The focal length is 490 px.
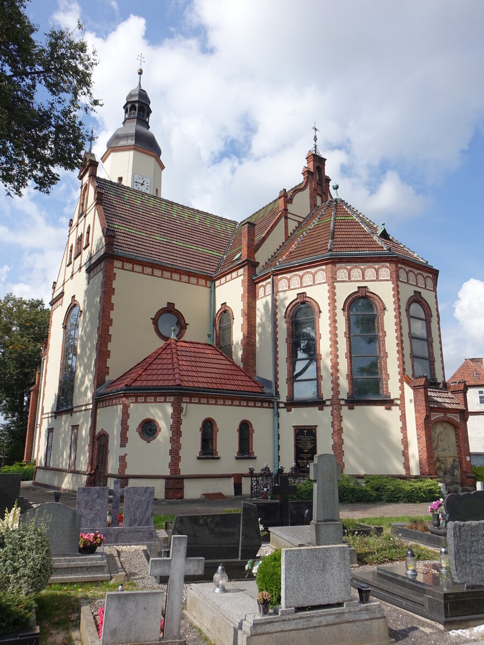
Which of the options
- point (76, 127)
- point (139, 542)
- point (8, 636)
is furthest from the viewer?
point (76, 127)

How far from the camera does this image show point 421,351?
818 inches

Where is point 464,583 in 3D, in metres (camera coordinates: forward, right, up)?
(6.62, 3.01, -3.55)

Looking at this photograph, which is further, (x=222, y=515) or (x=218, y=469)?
(x=218, y=469)

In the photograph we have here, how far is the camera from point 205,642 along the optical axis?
5.54 m

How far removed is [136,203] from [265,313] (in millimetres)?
10125

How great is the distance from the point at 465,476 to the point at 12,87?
68.9 ft

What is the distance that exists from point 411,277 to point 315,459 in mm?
14235

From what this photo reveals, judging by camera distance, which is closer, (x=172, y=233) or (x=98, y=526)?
(x=98, y=526)

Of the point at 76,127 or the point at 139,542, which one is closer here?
the point at 139,542

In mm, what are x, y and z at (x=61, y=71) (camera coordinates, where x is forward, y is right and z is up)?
(16562, -6122, 8531)

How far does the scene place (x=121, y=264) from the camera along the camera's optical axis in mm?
22562

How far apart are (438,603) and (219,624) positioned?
9.58ft

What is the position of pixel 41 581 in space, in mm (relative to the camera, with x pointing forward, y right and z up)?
(6223, -2561, -3301)

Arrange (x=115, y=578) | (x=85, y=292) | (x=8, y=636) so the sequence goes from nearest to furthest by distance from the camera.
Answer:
(x=8, y=636) < (x=115, y=578) < (x=85, y=292)

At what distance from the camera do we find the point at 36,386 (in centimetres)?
3684

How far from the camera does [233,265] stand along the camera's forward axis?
24.6 meters

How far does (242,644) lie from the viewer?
5035mm

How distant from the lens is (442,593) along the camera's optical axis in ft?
20.9

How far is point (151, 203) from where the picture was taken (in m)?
27.9

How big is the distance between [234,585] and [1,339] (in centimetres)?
3972

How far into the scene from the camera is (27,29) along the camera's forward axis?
48.1 ft

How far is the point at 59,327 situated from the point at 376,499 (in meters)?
19.6
